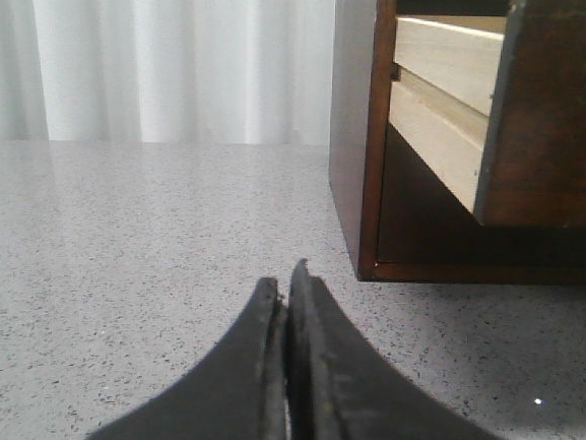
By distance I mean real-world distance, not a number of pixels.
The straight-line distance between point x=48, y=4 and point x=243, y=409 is seventy-seven centimetres.
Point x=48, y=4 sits sixty-eight centimetres from the camera.
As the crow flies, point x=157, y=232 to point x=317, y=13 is forty-three centimetres.
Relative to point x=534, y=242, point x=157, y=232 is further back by nine centimetres.
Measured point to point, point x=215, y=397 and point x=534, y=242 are thirty-three centimetres apart.
